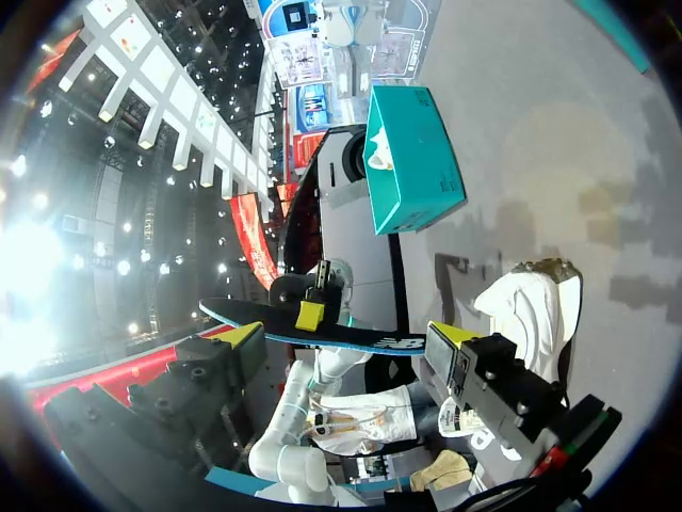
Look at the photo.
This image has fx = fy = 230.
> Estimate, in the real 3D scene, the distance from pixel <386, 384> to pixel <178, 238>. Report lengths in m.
5.69 meters.
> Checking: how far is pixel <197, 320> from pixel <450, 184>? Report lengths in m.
6.55 meters.
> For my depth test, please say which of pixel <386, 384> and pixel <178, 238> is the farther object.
Pixel <178, 238>.
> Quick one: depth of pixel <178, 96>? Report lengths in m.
3.85 meters.
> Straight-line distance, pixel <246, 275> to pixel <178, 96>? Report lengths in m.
5.88 meters.
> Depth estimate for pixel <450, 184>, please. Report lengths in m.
0.40 meters.
